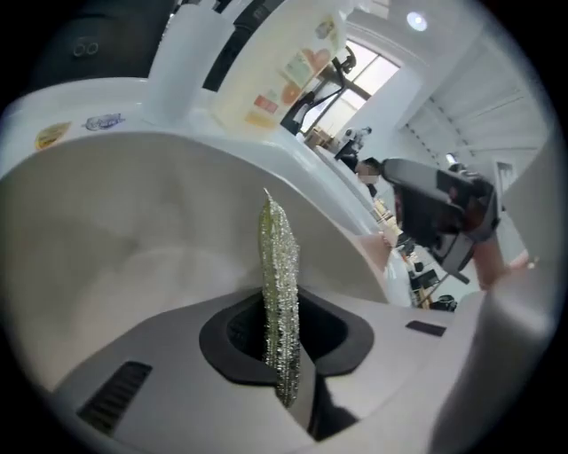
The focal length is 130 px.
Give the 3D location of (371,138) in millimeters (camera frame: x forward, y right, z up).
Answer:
(3127, 2620, 2511)

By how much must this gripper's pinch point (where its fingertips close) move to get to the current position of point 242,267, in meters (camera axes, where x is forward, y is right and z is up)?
(0.030, -0.052, 0.005)

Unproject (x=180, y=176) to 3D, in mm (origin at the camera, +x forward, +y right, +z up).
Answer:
(104, -96, 44)

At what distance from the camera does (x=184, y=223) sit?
0.118 metres

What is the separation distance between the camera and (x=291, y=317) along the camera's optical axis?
7.3cm

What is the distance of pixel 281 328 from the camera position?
7.1 cm

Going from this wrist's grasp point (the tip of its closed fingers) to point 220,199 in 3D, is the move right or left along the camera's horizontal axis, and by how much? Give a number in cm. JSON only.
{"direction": "left", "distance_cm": 7.1}

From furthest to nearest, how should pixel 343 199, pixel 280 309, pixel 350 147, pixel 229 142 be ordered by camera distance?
pixel 350 147
pixel 343 199
pixel 229 142
pixel 280 309

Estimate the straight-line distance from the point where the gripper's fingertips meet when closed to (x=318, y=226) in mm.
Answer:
63

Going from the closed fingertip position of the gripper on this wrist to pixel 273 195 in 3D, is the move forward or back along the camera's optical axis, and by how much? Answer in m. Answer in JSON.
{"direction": "forward", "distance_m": 0.029}

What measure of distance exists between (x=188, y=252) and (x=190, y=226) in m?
0.026

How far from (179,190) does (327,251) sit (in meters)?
0.159

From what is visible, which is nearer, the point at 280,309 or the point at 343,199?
the point at 280,309

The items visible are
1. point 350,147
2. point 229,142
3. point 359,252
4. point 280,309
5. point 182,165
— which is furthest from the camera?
point 350,147

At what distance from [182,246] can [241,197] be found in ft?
0.261

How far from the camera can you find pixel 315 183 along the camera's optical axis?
9.23 inches

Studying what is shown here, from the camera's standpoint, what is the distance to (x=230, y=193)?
129 mm

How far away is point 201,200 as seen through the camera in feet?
0.397

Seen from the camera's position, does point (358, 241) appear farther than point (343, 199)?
No

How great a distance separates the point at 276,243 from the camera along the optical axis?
0.284 feet

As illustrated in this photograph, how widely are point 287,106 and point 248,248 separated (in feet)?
0.698

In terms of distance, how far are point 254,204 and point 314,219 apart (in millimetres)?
65

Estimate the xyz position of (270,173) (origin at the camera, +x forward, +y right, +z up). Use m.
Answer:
(0.133, -0.013, 0.052)

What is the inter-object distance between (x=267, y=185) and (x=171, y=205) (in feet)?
0.325

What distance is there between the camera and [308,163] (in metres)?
0.252

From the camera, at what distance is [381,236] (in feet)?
0.513
